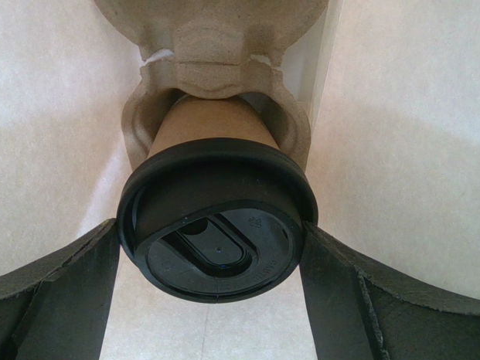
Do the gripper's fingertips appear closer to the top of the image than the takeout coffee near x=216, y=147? No.
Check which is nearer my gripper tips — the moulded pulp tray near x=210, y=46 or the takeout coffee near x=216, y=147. Pretty sure it's the takeout coffee.
